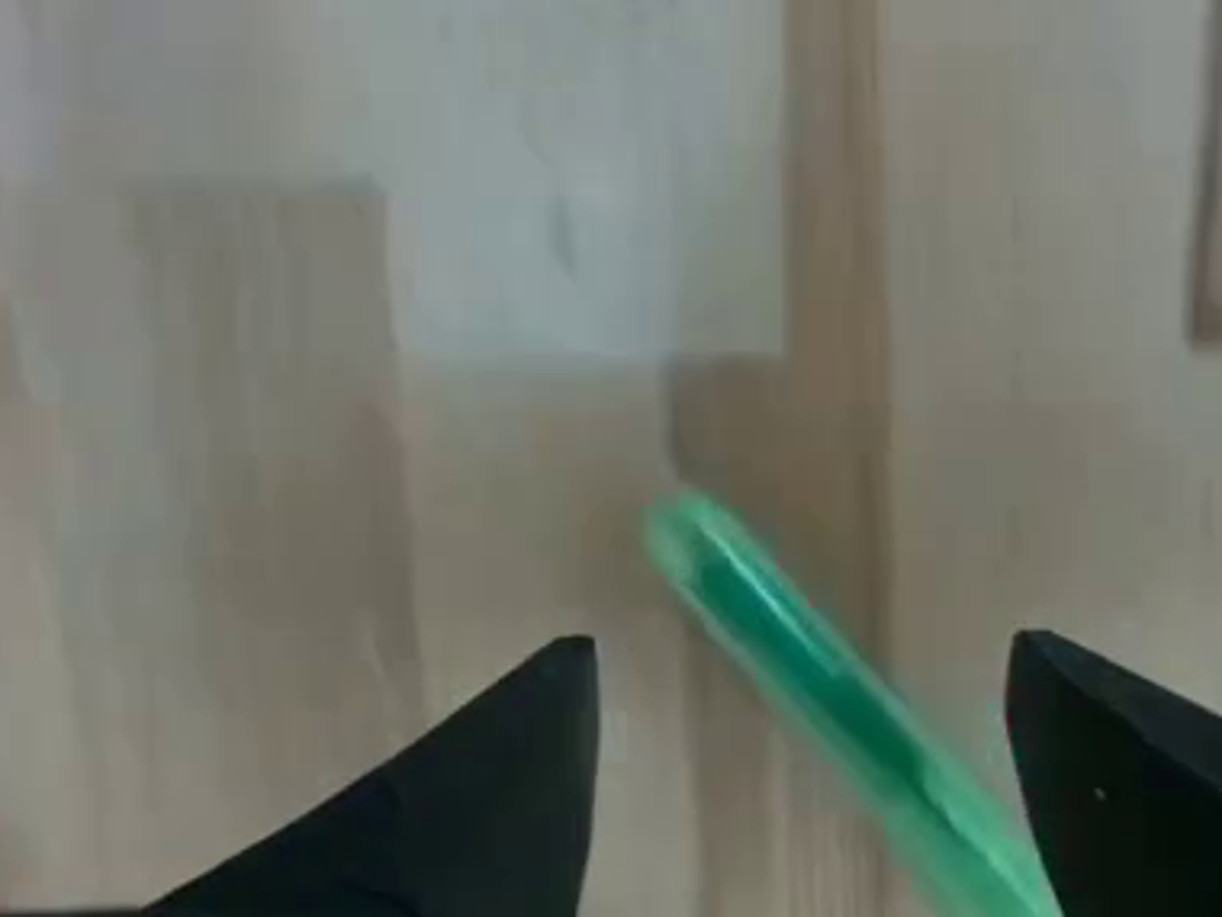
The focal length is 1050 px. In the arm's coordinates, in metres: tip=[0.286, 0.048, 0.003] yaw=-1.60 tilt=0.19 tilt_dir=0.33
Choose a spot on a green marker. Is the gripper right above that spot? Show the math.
Green marker: at (963, 844)
Spot straight below the gripper: (820, 648)
Gap right in the picture ≈ 0.017 m
Gap up in the picture ≈ -0.024 m
Picture right, in the arm's axes = (cos(yaw), sin(yaw)) = (cos(-1.60), sin(-1.60)) = (-0.029, -1.000)
Picture up, in the arm's axes = (-sin(yaw), cos(yaw)) = (1.000, -0.029)
Move = gap right × picture right + gap up × picture up = 0.017 × (-0.029, -1.000) + (-0.024) × (1.000, -0.029) = (-0.024, -0.016) m
Goal = tip + move = (0.286, 0.048) + (-0.024, -0.016) = (0.262, 0.032) m
Length of the move = √((-0.024)² + (-0.016)²) = 0.029 m
Lined up (within 0.02 m)? 0.029 ≥ 0.02, so no
